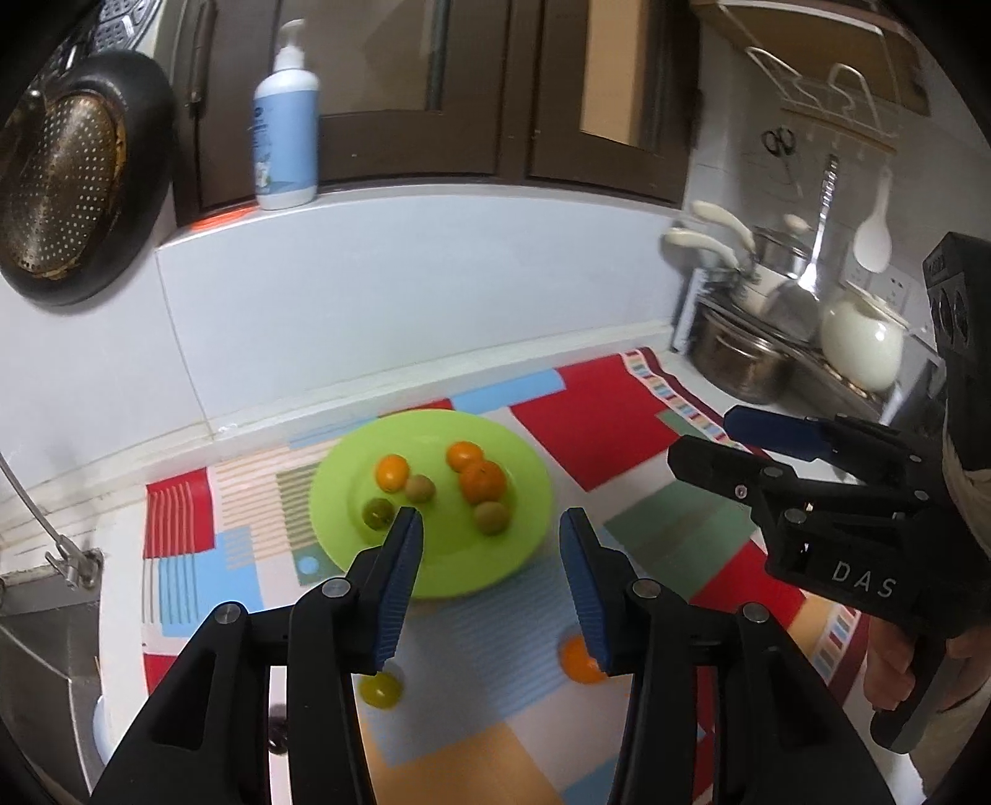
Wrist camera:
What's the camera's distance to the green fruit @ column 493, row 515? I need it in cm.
Around 30.6 cm.
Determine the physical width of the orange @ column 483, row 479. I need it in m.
About 0.040 m.
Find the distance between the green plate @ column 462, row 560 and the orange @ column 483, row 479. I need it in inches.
The distance is about 2.9 in.
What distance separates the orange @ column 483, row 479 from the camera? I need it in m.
The camera is 0.324 m from the orange @ column 483, row 479.
